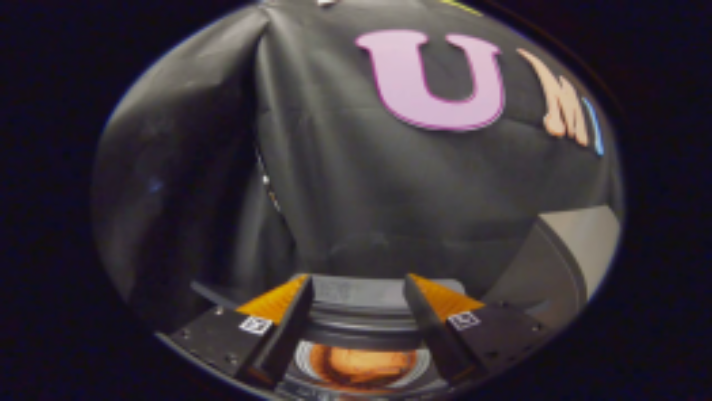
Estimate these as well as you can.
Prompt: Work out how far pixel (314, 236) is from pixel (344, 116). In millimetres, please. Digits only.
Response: 262

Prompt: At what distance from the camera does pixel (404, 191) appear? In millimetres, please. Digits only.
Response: 295

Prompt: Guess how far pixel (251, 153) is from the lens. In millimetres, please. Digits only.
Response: 280

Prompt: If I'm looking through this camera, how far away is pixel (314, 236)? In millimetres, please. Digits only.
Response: 356

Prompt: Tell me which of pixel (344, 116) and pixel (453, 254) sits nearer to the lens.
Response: pixel (344, 116)

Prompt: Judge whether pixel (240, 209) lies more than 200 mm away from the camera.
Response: Yes.

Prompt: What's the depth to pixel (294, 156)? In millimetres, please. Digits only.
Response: 289

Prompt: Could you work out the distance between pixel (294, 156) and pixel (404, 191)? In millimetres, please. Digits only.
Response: 199

